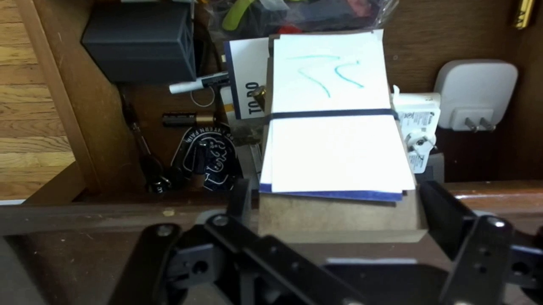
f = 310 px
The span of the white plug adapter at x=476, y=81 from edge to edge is 5.8 cm.
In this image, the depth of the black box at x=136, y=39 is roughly 23.0 cm.
